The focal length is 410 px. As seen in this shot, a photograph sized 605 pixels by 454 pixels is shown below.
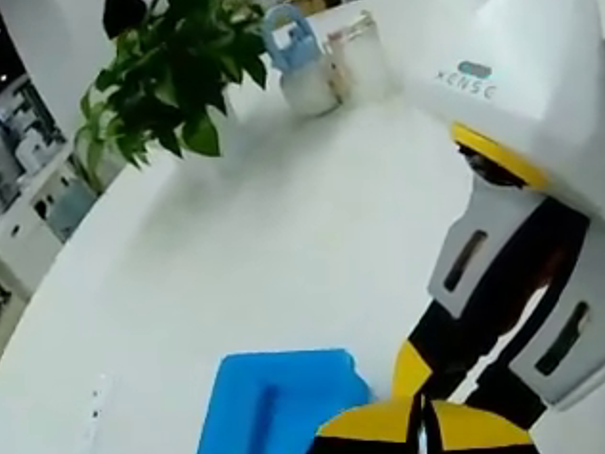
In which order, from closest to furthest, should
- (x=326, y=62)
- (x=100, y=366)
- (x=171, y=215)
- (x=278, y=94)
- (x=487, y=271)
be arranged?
(x=487, y=271) < (x=100, y=366) < (x=326, y=62) < (x=171, y=215) < (x=278, y=94)

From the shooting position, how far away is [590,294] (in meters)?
0.097

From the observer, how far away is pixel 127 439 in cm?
38.4

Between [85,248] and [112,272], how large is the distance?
231 millimetres

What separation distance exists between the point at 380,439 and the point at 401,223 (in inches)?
13.44

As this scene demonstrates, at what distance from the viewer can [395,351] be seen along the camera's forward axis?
1.016 feet

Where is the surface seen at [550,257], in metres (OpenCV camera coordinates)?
(0.091, 0.013, 0.129)

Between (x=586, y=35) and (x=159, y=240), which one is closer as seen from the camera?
(x=586, y=35)

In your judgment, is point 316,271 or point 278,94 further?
point 278,94

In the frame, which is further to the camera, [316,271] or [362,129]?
[362,129]

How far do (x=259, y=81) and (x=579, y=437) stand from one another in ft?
2.075

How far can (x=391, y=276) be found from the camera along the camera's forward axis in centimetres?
36.5

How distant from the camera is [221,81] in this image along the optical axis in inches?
23.70

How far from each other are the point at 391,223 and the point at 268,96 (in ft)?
1.992

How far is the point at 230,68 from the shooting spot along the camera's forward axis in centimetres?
56.6

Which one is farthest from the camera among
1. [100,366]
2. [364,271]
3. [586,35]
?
[100,366]

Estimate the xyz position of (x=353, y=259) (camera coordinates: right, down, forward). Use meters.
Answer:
(0.051, 0.033, 0.406)

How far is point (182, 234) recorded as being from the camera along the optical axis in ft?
2.056

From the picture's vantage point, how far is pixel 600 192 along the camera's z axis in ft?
0.218

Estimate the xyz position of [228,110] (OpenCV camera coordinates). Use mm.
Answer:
(-136, -196, 678)

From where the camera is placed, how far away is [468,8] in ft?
2.690

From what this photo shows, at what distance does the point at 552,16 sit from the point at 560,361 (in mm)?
103

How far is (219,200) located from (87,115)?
0.282 m
